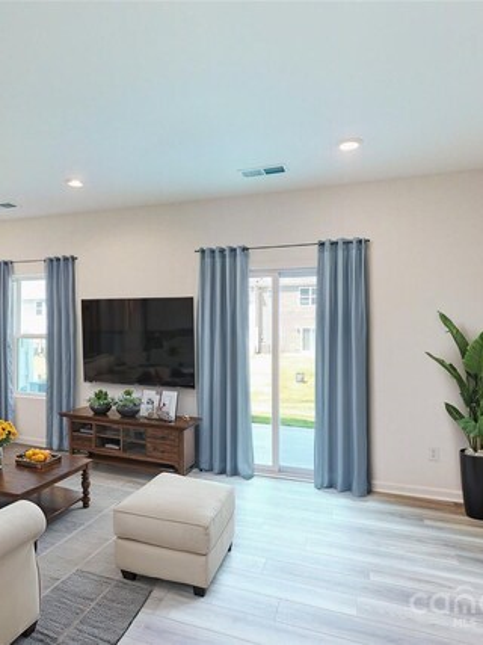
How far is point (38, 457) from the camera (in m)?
3.584
